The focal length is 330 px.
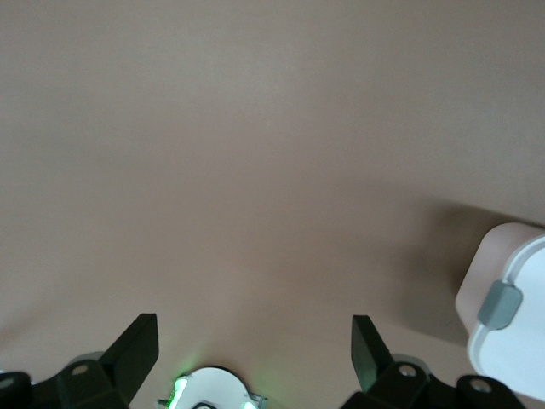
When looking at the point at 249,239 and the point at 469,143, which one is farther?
the point at 249,239

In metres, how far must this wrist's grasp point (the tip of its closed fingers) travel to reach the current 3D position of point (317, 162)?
0.448

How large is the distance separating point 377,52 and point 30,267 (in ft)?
2.737

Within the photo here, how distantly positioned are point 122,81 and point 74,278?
437 mm

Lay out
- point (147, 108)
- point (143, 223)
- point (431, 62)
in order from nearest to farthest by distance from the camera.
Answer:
point (431, 62)
point (147, 108)
point (143, 223)

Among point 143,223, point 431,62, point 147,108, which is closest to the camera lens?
point 431,62

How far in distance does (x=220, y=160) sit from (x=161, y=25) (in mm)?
249

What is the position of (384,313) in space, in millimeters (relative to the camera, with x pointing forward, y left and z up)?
(631, -210, -203)

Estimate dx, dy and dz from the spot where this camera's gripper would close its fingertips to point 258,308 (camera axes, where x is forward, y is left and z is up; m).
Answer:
(0.506, 0.024, -0.142)

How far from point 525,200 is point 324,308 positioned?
0.397 meters

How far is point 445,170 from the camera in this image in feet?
1.808

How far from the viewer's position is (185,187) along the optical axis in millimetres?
629

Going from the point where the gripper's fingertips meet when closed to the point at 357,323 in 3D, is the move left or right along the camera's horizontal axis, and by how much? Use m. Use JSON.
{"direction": "right", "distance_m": 0.046}

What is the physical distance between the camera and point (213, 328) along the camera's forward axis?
0.698 m

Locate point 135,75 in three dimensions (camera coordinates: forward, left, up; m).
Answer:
(0.591, 0.251, 0.239)

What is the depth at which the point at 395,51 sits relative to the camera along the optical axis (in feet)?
1.702

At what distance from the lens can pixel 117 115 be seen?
614mm

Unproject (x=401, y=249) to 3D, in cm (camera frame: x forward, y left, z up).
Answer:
(59.5, -22.8, -7.4)

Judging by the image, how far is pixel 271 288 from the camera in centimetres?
65.4

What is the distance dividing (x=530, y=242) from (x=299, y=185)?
0.344 metres

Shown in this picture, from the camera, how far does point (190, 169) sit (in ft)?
2.030

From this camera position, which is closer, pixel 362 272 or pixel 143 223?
pixel 362 272

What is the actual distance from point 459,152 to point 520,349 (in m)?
0.302

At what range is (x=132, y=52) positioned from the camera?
582mm

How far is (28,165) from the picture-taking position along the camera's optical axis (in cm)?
67.0

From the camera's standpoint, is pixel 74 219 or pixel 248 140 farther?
pixel 74 219

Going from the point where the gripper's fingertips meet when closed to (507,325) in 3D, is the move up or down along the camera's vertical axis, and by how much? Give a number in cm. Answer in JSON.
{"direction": "down", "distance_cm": 9.6}
